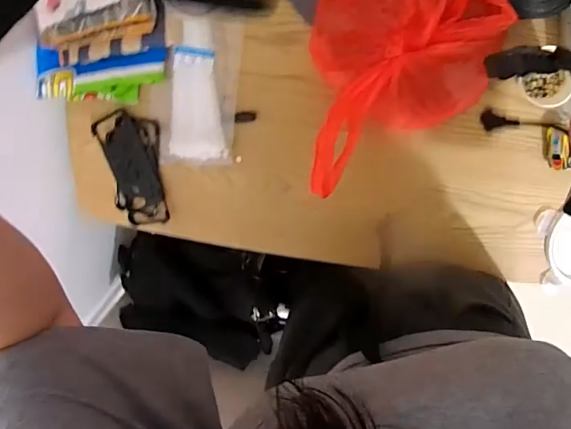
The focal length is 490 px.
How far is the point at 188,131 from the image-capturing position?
67.1 centimetres

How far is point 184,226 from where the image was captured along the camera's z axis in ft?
2.423

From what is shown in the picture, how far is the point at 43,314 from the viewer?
12.02 inches

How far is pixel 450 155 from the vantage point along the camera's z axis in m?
0.601

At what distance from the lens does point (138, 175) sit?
2.359 feet

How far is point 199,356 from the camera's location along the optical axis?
426 mm

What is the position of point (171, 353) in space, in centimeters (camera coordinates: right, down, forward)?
(-9.9, 11.7, 39.7)

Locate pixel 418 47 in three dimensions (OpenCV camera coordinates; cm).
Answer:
(14.7, -18.9, 51.6)

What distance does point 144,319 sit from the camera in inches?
37.01

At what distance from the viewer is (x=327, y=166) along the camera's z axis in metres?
0.531

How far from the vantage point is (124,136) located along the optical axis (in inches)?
27.74
